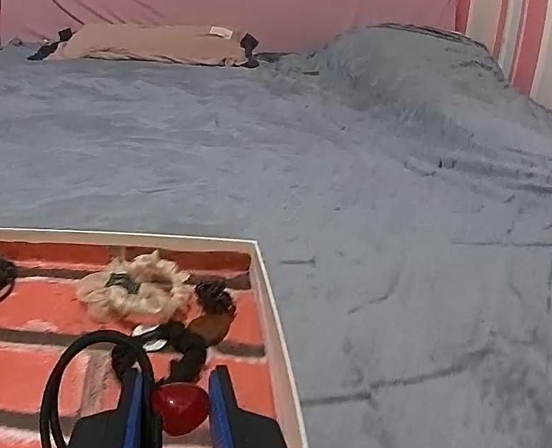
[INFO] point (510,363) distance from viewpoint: 337 mm.
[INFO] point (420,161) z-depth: 763 mm.
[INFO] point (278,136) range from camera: 779 mm.
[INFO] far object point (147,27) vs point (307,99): Point (147,27).
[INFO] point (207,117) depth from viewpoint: 810 mm.
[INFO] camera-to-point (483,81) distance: 1307 mm.
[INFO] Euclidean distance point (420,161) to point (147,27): 1283 mm.
